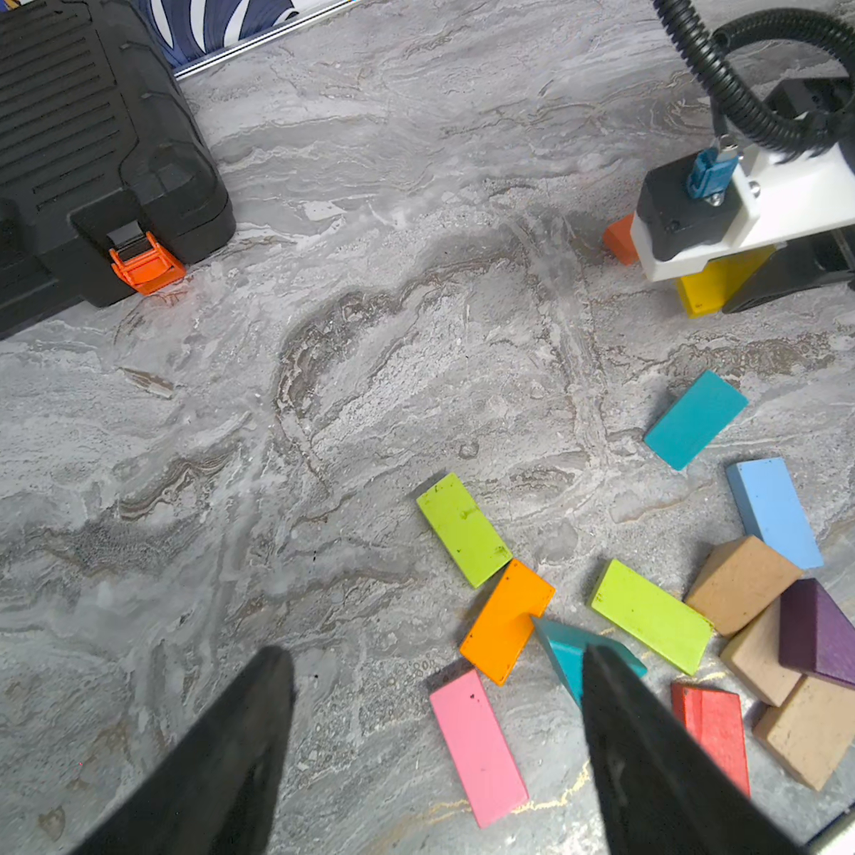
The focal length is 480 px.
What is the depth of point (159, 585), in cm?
30.3
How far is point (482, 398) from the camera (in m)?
0.335
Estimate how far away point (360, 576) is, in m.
0.298
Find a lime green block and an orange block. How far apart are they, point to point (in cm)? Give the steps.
Lime green block: at (630, 600), depth ≈ 27.0 cm
Orange block: at (497, 639), depth ≈ 26.7 cm
Offset across the image ≈ 7.8 cm
Depth offset = 27.0 − 26.7 = 0.3 cm
Distance = √(offset across the image² + depth offset²) = √(7.8² + 0.3²) = 7.8 cm
